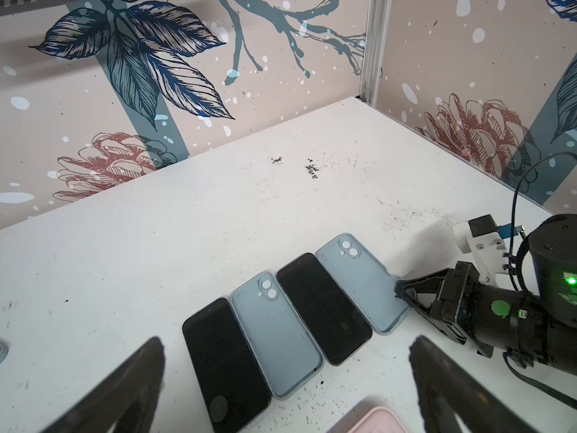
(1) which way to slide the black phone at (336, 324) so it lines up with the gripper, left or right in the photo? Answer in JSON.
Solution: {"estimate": "left"}
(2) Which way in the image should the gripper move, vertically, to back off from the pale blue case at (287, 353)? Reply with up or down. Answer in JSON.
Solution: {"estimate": "up"}
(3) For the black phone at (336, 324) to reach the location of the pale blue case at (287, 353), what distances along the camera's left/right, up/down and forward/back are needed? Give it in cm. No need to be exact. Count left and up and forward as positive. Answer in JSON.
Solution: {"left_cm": 7, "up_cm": -3, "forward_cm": -2}
